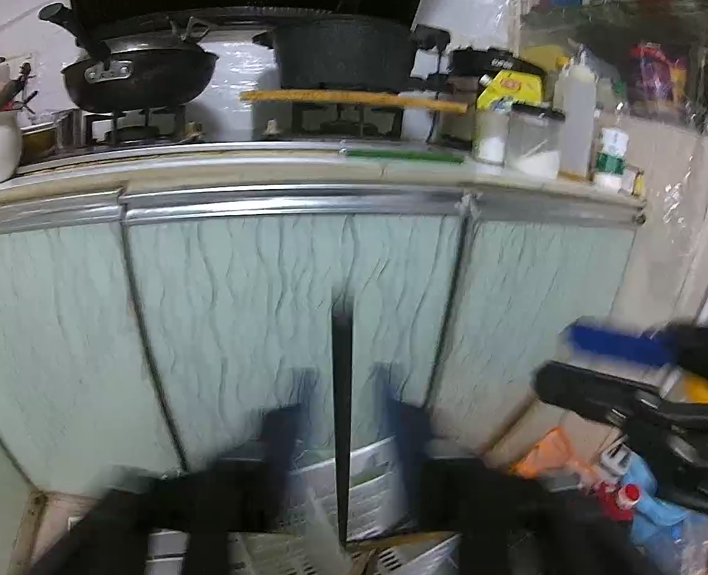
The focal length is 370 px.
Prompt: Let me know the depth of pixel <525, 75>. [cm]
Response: 67.9 cm

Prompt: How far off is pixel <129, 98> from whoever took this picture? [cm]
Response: 50.4 cm

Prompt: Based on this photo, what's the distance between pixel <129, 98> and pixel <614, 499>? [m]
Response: 1.146 m

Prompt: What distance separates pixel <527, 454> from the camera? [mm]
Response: 659 mm

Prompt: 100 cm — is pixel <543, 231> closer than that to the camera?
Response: yes

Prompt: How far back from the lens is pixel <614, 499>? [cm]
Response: 49.3 cm

